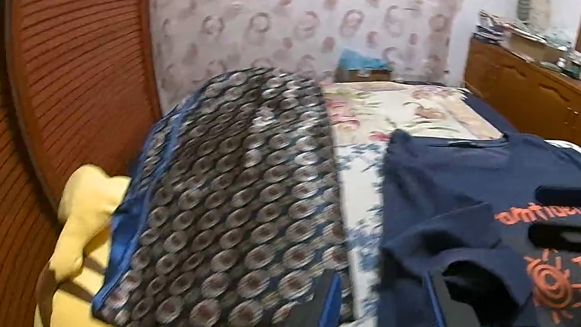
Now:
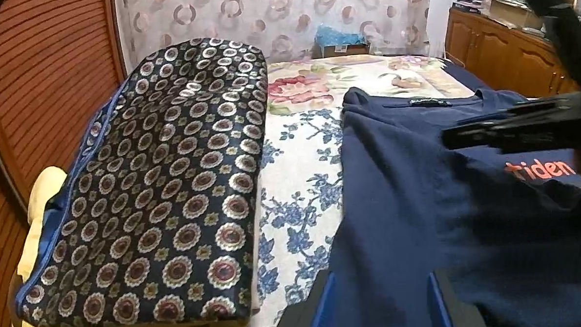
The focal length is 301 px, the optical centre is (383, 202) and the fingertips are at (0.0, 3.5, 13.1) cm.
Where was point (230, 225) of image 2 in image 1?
[336, 248]
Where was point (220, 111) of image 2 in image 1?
[301, 144]
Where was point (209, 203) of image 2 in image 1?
[314, 229]
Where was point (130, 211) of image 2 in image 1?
[225, 227]
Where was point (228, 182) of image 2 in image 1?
[325, 210]
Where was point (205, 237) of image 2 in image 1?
[317, 257]
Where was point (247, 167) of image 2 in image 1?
[337, 198]
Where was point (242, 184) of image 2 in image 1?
[337, 213]
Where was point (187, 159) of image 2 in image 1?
[279, 186]
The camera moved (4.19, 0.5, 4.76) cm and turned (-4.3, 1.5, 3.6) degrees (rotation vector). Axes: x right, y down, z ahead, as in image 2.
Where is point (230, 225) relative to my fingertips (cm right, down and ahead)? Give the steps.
Same point in image 1: (336, 248)
Lens distortion: too large to triangulate
Estimated depth ~ 13.2 cm
Right of the camera ~ -7.4 cm
Down from the camera ~ 1.1 cm
From the fingertips = (right, down, depth) - fingertips = (-7.4, 1.1, 13.2) - (0.0, 3.5, 13.1) = (-7.4, -2.4, 0.1) cm
Would closing now pinch that exact spot? no
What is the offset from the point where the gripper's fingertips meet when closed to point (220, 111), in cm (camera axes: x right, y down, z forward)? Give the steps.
Same point in image 1: (301, 144)
Lens distortion: too large to triangulate
Estimated depth ~ 19.1 cm
Right of the camera ~ -12.0 cm
Down from the camera ~ -6.7 cm
From the fingertips = (right, down, depth) - fingertips = (-12.0, -6.7, 19.1) - (0.0, 3.5, 13.1) = (-12.0, -10.2, 6.0) cm
Would closing now pinch that exact spot? no
